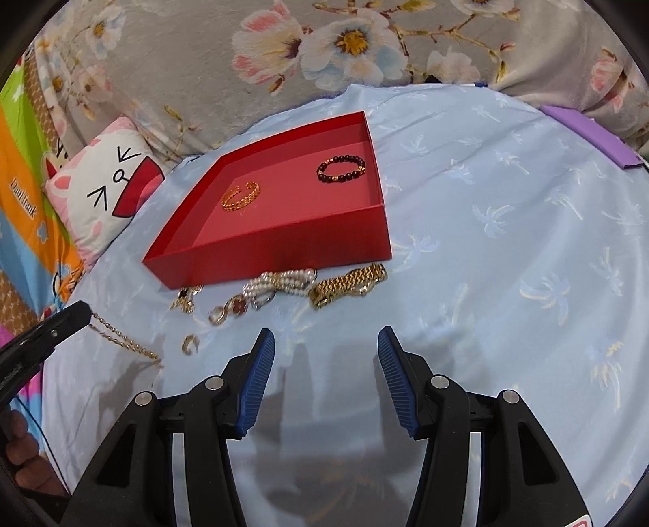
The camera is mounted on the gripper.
extra camera distance point (434,234) compared to point (209,390)	11.6 centimeters
nearer of point (243,380) and point (342,146)	point (243,380)
point (226,165) observed depth	36.9 centimeters
depth at point (467,122)	29.2 centimeters
point (341,124) distance to camera	31.9 centimeters
